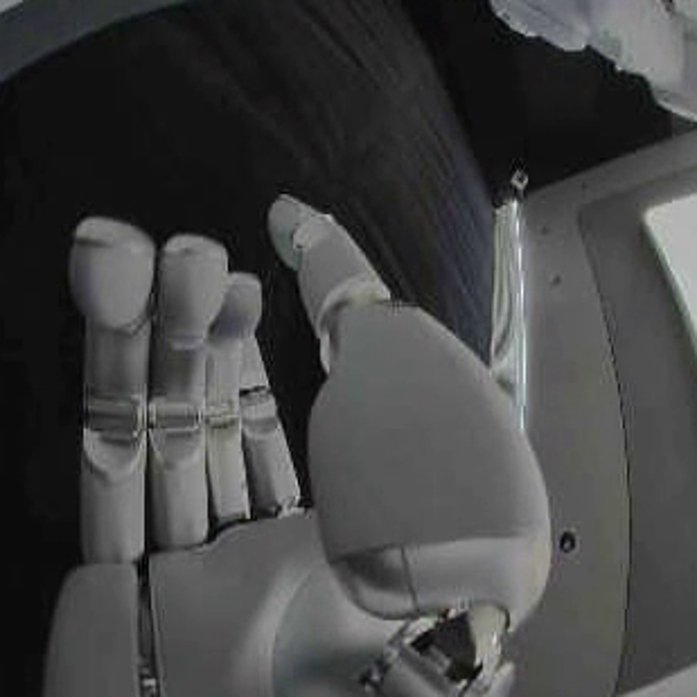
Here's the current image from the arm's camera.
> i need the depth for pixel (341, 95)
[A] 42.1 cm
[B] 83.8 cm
[B] 83.8 cm
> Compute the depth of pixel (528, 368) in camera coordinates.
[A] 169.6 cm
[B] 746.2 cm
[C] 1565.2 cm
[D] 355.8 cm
[A] 169.6 cm
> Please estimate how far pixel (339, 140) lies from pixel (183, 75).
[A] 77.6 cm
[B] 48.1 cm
[B] 48.1 cm
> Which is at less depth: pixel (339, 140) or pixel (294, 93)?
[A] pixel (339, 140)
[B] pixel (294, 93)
[B] pixel (294, 93)
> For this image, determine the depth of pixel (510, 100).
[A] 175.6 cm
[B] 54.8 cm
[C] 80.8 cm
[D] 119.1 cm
[A] 175.6 cm
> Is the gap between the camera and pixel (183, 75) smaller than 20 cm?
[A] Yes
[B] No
[B] No
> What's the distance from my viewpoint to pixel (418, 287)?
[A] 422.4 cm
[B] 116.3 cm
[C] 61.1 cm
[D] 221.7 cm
[B] 116.3 cm
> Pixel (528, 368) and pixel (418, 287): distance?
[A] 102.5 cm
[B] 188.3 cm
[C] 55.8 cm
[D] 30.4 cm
[A] 102.5 cm
